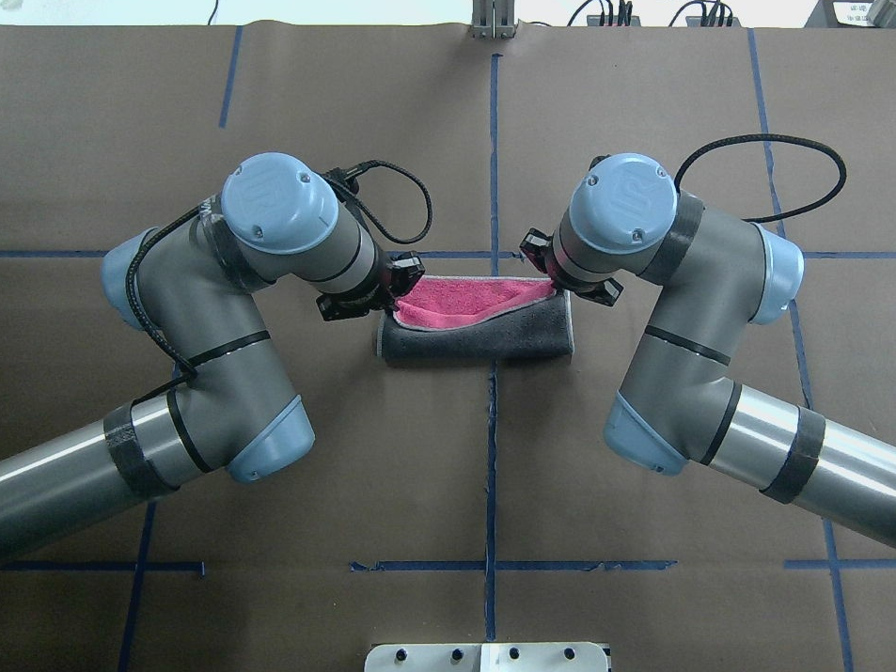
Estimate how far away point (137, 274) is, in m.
0.513
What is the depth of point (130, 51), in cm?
102.1
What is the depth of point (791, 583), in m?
0.753
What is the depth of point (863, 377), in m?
0.835
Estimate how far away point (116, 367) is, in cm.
83.0
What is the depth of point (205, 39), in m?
1.025
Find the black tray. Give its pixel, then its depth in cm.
(840, 10), 110.2 cm
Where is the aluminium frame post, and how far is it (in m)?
(493, 16), 0.992 m
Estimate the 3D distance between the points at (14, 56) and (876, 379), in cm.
133.8
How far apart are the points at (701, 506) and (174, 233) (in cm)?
63.1
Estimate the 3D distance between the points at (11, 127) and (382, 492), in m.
0.782
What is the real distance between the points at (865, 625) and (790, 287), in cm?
45.7
